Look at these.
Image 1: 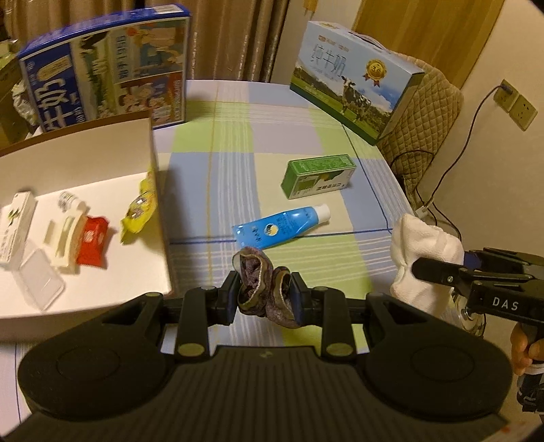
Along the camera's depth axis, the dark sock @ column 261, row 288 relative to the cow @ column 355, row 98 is closer.
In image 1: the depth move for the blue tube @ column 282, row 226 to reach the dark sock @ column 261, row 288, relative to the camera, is closer
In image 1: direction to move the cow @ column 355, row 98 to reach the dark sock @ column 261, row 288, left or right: left
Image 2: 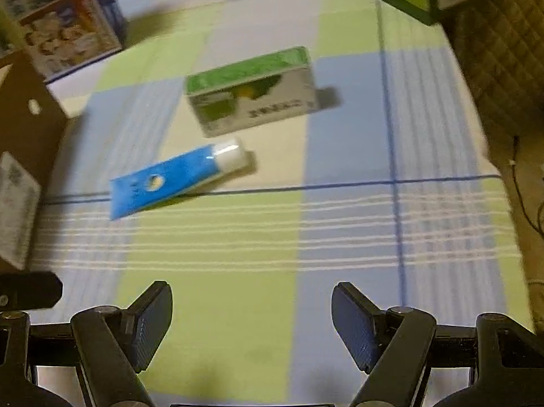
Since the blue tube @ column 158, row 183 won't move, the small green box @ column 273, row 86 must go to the left in the image to meet it.
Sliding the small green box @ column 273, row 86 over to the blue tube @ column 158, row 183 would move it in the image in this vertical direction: down.
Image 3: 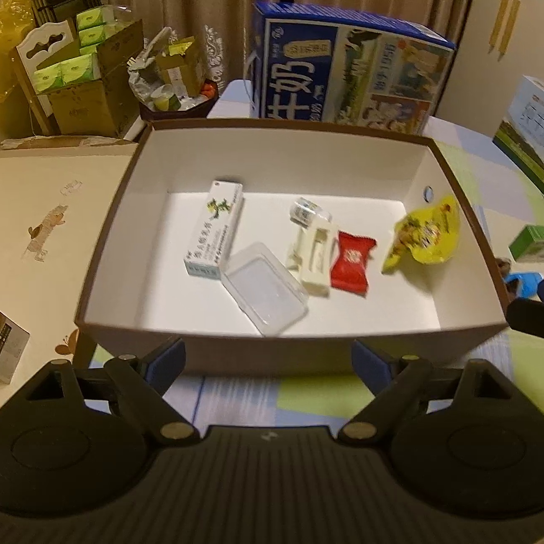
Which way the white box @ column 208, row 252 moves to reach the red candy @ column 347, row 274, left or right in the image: right.
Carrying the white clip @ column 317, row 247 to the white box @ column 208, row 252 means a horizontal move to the left in the frame.
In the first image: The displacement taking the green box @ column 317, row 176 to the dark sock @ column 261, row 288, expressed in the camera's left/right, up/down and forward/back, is 0.080 m left, 0.099 m down and 0.236 m back.
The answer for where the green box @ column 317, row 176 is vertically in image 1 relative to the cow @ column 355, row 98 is down.
